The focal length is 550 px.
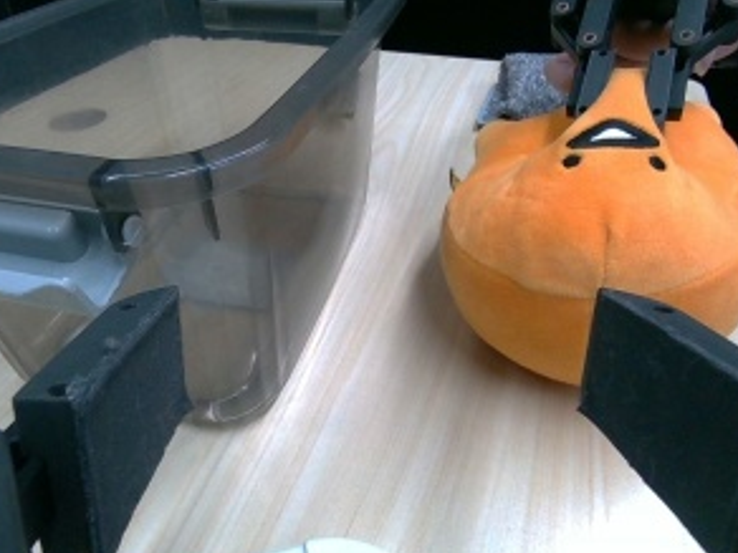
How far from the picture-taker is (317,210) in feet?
0.747

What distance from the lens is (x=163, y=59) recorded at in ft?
1.097

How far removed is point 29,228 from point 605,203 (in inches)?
6.69

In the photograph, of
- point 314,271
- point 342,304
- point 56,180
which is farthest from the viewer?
point 342,304

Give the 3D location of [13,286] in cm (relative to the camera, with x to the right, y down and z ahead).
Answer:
(-8.3, 0.2, 12.3)

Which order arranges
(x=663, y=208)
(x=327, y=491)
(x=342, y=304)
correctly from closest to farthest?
(x=663, y=208)
(x=327, y=491)
(x=342, y=304)

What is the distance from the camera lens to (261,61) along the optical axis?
13.25 inches

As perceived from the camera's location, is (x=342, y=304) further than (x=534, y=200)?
Yes

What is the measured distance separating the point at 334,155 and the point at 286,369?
95 mm

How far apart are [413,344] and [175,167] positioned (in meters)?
0.161

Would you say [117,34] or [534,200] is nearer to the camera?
[534,200]

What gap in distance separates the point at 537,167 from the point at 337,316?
0.410ft

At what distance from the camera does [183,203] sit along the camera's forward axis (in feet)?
0.423

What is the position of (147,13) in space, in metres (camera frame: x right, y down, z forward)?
(-0.131, -0.155, 0.317)

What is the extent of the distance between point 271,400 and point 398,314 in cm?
8.2

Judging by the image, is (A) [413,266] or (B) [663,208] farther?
(A) [413,266]

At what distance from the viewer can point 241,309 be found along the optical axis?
0.586 ft

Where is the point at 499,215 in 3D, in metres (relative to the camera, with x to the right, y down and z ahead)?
(0.046, -0.021, 0.197)

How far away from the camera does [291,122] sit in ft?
0.489

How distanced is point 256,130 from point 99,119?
19.6cm

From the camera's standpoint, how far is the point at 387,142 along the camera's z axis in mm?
429

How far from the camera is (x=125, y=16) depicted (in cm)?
30.2

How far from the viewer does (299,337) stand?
23.9 centimetres
